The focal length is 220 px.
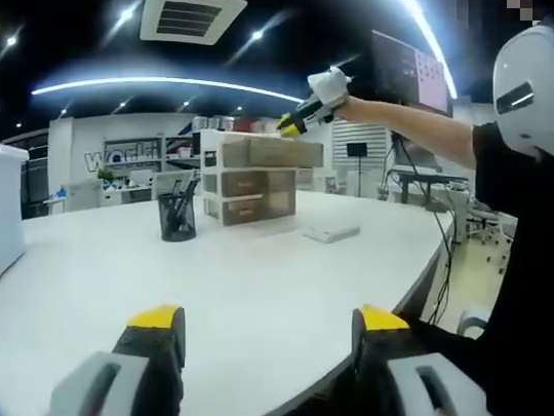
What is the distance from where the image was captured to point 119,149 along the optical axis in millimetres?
3959

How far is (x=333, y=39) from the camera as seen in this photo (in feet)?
7.78

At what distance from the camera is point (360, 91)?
4.19m

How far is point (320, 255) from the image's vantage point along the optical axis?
1.169ft

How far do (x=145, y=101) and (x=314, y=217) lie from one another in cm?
510.6

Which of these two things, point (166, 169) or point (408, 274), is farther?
point (166, 169)

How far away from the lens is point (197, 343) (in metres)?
0.15

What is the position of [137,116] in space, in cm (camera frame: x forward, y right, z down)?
(411.2, -334.8, -222.2)

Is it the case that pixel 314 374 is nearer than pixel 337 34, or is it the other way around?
pixel 314 374

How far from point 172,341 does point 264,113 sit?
20.684ft

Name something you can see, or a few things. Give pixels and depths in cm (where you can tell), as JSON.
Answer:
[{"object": "black mesh pen cup", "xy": [177, 216]}, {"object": "white table", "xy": [244, 286], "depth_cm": 26.1}]

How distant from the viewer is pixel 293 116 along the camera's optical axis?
18.36 inches

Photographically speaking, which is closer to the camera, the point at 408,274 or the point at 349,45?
the point at 408,274

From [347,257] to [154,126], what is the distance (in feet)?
18.18

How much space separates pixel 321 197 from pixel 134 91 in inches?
178.42

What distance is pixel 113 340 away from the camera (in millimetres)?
131

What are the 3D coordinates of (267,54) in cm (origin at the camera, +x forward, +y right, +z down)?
(285.2, -13.3, -245.9)

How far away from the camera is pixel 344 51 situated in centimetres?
268.2
